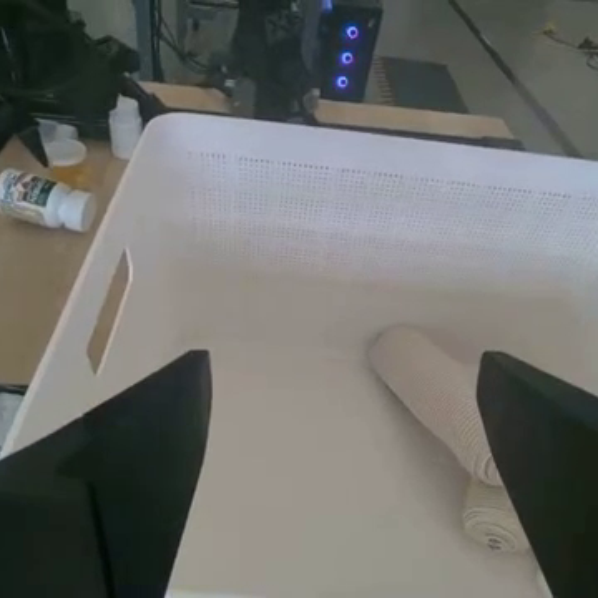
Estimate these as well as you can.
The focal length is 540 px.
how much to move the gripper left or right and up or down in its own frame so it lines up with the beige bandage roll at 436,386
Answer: right: 4.5 inches, down: 6.9 inches
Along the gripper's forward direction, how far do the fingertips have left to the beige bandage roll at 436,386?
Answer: 12.0 inches
